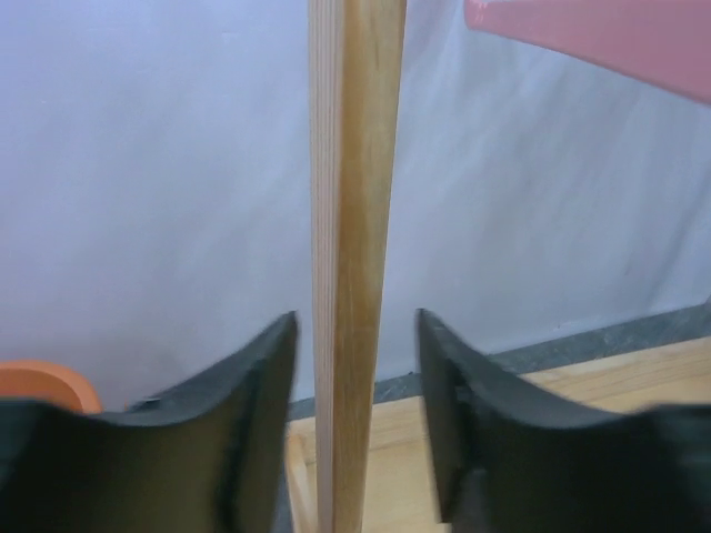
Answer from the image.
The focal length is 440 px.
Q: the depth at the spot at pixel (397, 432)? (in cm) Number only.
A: 37.9
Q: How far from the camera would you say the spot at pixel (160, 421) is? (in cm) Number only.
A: 5.9
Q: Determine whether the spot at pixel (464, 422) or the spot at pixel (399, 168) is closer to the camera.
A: spot at pixel (464, 422)
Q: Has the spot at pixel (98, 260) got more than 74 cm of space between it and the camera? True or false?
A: False
